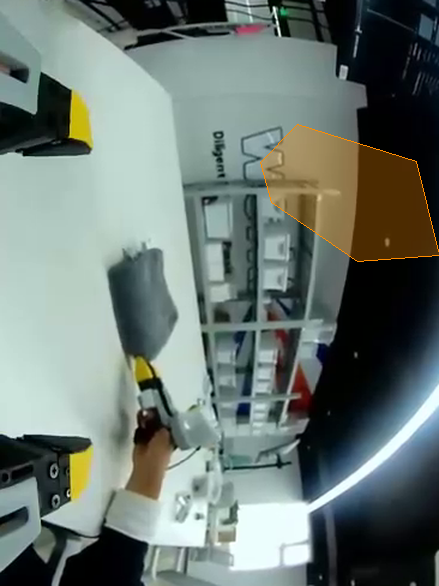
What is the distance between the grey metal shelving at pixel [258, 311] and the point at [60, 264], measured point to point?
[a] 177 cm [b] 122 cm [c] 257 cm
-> [c] 257 cm
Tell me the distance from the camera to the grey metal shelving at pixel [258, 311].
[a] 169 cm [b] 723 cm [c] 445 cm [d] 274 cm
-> [d] 274 cm
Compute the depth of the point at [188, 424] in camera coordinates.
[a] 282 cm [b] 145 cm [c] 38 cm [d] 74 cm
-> [c] 38 cm
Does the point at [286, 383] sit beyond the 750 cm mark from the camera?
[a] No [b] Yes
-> [a] No
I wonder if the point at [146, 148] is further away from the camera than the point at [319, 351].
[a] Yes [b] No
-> [b] No
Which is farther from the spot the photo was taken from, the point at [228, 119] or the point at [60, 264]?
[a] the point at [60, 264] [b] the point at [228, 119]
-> [b] the point at [228, 119]
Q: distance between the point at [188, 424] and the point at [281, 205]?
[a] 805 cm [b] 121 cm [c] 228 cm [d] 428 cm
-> [c] 228 cm
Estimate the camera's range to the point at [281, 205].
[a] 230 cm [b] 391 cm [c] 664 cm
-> [a] 230 cm
